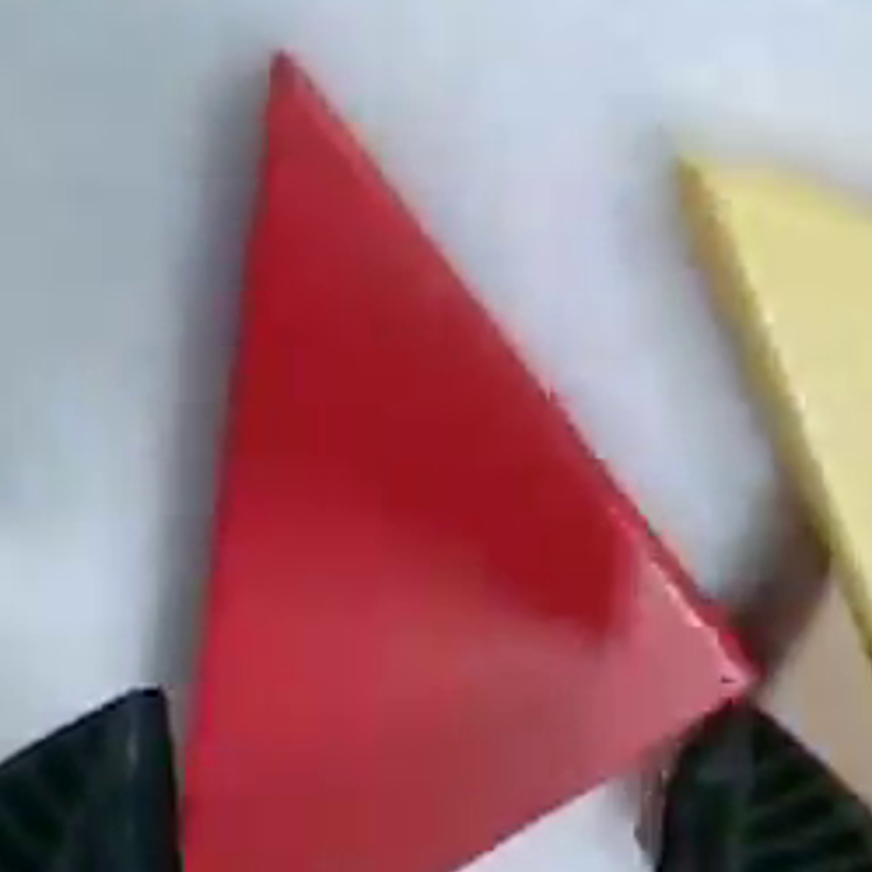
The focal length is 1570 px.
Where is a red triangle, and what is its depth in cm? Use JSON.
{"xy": [460, 635], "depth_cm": 12.9}
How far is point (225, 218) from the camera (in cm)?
12.8
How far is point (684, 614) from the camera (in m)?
0.13
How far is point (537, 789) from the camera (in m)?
0.14
